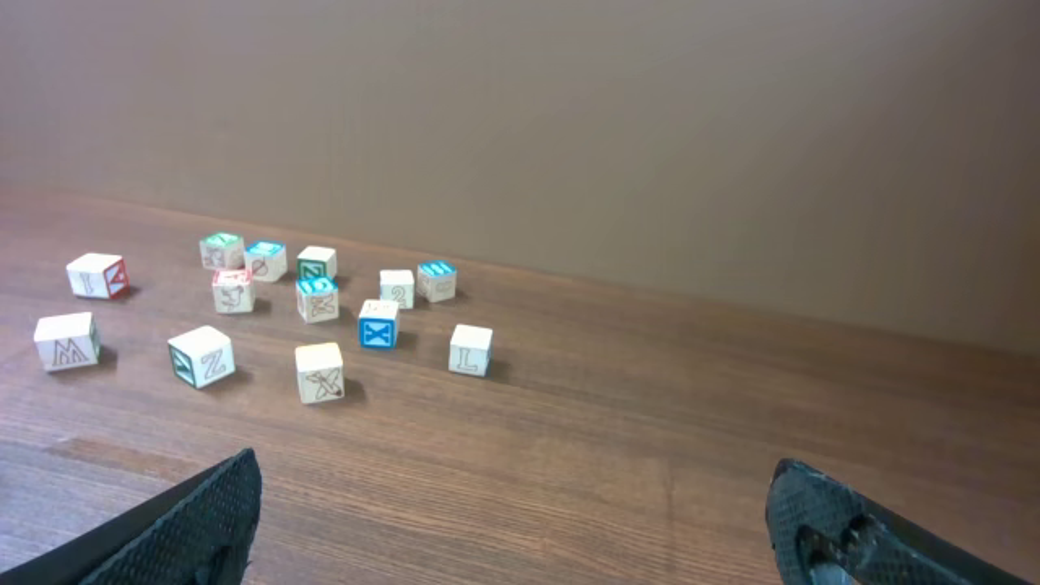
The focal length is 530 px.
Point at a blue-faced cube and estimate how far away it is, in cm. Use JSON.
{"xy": [377, 317], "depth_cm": 44.1}
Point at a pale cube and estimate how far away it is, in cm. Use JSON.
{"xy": [67, 338], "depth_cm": 36.9}
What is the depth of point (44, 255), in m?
0.52
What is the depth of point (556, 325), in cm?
52.2
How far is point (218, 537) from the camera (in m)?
0.08
